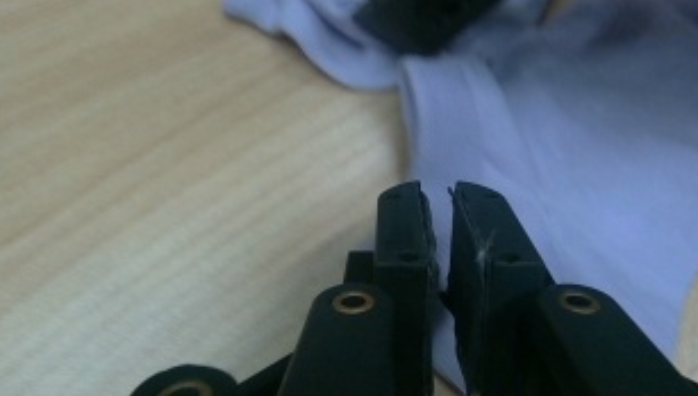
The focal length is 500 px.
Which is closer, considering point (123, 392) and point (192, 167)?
point (123, 392)

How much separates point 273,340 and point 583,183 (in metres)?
0.08

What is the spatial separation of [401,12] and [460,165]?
4.9 centimetres

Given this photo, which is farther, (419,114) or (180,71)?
(180,71)

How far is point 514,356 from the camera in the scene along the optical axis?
0.224 ft

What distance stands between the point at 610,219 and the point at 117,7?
0.16 meters

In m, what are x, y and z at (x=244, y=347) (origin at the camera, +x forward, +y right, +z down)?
(0.112, -0.023, 0.033)

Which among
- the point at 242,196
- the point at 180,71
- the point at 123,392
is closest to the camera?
the point at 123,392

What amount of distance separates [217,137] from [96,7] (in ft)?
0.22

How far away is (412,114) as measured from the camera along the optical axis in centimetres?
11.3

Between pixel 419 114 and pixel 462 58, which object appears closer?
pixel 419 114

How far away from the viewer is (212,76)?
150mm

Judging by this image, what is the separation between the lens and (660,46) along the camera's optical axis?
0.15m

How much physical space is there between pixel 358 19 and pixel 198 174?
0.200 ft

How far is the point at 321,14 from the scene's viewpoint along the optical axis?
0.15 meters

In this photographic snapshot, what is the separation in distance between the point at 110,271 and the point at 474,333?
90 mm

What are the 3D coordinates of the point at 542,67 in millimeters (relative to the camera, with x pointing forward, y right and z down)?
(145, 58, -39)

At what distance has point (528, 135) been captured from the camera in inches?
4.72

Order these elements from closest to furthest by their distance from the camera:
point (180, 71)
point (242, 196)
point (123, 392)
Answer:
point (123, 392) < point (242, 196) < point (180, 71)

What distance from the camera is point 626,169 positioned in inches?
5.04

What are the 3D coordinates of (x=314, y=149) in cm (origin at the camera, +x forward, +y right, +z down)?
(13.8, -0.9, -1.3)

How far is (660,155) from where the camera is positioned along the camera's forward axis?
0.13 m

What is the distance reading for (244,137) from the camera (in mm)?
139
